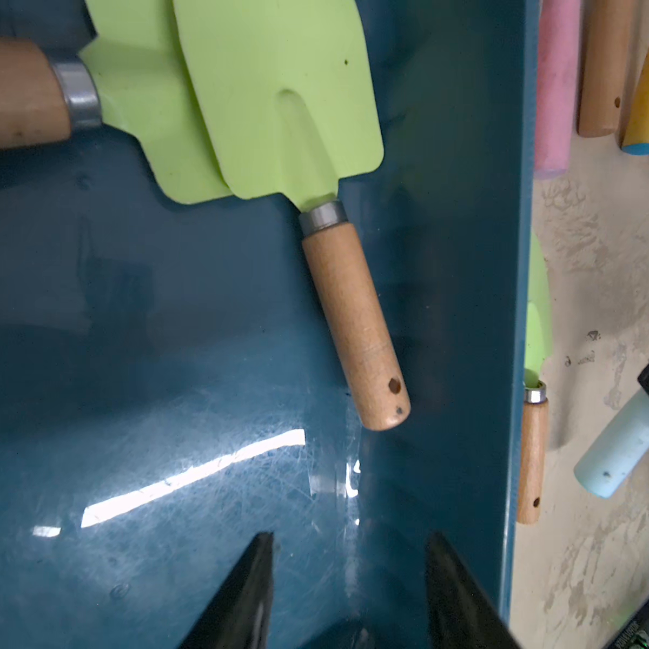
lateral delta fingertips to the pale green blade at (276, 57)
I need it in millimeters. Left: 27 millimeters.
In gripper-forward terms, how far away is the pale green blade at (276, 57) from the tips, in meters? Roughly 0.086 meters.
